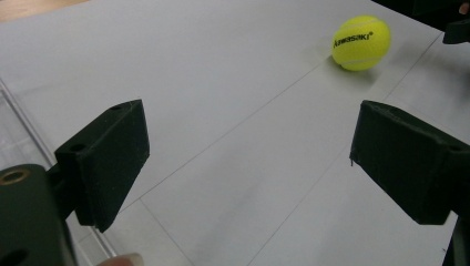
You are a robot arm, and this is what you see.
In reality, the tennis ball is 6 cm wide.
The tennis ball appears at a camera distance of 28 cm.
